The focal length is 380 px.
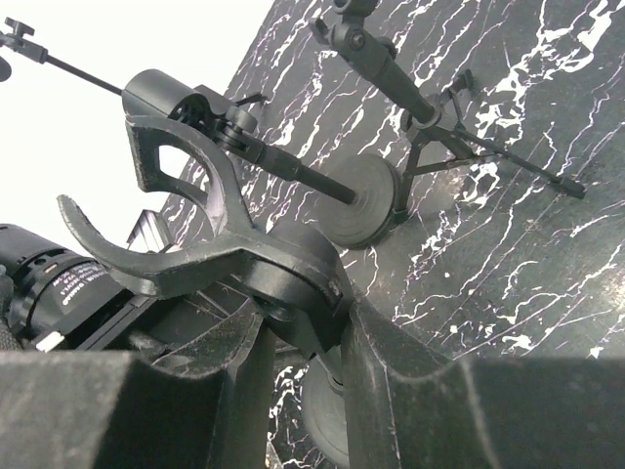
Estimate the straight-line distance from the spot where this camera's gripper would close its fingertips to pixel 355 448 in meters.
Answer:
0.069

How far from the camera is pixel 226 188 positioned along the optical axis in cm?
11.3

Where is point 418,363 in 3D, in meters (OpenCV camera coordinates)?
(0.020, 0.024, 0.072)

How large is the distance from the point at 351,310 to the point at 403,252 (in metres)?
0.288

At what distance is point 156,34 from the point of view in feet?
2.159

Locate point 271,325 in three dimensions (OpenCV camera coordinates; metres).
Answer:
(-0.012, 0.026, 0.113)

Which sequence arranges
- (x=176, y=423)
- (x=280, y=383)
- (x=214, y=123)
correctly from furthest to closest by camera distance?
(x=280, y=383) → (x=214, y=123) → (x=176, y=423)

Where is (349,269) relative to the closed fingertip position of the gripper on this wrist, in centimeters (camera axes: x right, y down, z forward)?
(4.2, 1.5, 28.3)

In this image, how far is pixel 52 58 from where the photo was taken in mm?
469

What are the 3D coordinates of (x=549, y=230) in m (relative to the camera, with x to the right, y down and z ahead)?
(0.189, -0.007, 0.304)

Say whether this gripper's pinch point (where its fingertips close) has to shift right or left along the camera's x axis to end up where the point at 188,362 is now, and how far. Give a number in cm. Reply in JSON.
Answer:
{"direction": "left", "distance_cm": 2.2}

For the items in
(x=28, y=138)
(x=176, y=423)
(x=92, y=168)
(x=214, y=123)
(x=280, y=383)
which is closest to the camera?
(x=176, y=423)

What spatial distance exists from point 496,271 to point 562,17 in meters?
0.231

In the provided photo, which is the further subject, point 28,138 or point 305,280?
point 28,138

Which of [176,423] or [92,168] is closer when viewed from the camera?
[176,423]

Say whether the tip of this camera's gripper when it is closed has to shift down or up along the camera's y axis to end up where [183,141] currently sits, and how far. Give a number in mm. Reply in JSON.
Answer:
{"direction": "up", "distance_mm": 51}

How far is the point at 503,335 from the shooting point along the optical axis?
0.310m

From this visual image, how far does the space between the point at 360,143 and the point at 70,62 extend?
512 mm

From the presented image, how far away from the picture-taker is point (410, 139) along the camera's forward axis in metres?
0.304

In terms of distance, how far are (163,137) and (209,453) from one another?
0.100 meters

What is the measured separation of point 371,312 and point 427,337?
10.61 inches

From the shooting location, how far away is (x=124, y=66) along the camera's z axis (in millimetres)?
661

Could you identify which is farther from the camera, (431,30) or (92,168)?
(92,168)

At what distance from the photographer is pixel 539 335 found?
0.960 feet

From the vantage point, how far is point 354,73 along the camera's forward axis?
0.495 metres

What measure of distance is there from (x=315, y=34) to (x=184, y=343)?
0.637 ft

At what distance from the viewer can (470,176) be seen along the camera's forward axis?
35.9 centimetres
